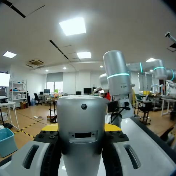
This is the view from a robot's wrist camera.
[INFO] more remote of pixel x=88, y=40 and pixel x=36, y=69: Pixel x=36, y=69.
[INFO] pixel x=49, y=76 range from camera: 524cm.
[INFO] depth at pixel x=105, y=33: 181cm.
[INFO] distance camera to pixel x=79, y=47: 263cm.
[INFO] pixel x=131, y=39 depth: 185cm.
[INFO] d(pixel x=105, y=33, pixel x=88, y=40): 63cm.
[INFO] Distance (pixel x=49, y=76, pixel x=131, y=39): 549cm.
